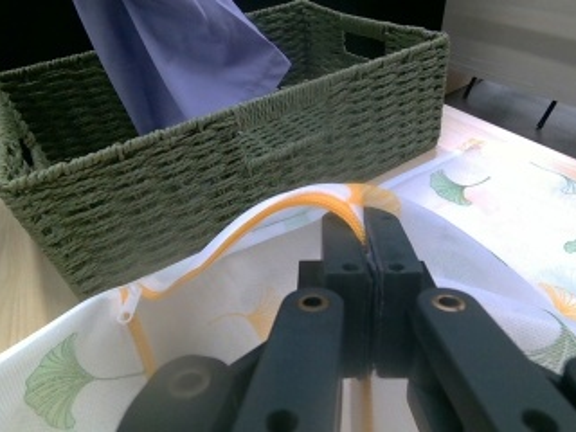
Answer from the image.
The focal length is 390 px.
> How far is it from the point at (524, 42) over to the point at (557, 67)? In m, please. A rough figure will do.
0.14 m
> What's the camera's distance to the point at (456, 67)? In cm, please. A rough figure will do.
150 cm
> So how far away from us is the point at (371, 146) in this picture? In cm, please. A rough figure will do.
37 cm
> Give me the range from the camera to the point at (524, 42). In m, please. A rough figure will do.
1.25 m
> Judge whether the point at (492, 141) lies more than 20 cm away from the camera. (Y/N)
Y
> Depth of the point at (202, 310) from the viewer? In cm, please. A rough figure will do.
17 cm
